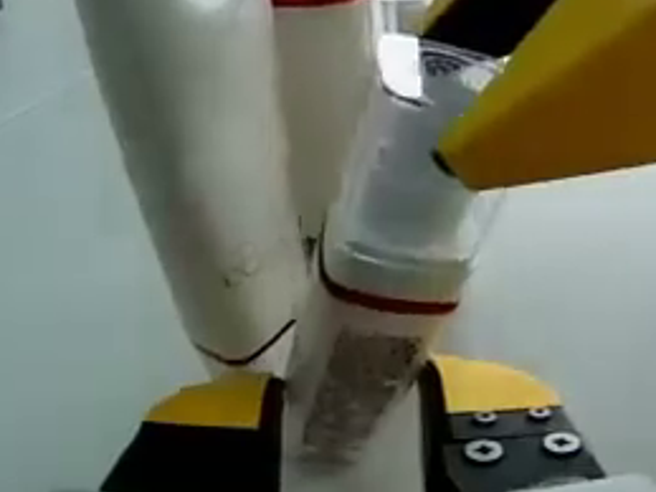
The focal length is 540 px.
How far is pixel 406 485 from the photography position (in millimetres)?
148

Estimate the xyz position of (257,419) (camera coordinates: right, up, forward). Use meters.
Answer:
(-0.012, -0.031, 0.091)

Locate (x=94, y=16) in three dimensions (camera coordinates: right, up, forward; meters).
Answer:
(-0.044, 0.040, 0.085)

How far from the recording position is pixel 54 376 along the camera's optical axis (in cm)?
18.5

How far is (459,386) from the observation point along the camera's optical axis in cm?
9.8

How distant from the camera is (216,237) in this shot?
12.6cm

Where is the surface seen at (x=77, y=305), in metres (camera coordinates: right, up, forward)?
(-0.107, -0.030, 0.214)

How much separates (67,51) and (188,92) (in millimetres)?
521

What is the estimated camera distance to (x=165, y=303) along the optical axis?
21.5 centimetres

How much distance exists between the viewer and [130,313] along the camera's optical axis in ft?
0.692

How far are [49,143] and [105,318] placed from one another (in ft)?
0.637

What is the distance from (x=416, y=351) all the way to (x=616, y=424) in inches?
4.03

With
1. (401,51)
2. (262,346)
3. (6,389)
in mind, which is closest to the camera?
(401,51)

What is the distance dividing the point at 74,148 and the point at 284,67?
252 mm

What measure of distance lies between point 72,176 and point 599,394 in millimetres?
297

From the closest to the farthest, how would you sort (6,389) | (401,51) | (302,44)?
1. (401,51)
2. (302,44)
3. (6,389)

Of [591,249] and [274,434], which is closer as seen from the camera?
[274,434]

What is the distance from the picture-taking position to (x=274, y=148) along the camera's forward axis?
0.443 feet

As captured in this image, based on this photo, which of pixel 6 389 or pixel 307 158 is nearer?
pixel 307 158

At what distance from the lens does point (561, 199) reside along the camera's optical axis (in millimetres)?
244

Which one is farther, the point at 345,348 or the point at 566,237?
the point at 566,237

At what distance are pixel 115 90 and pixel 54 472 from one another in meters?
0.132

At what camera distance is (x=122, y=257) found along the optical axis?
0.786 feet
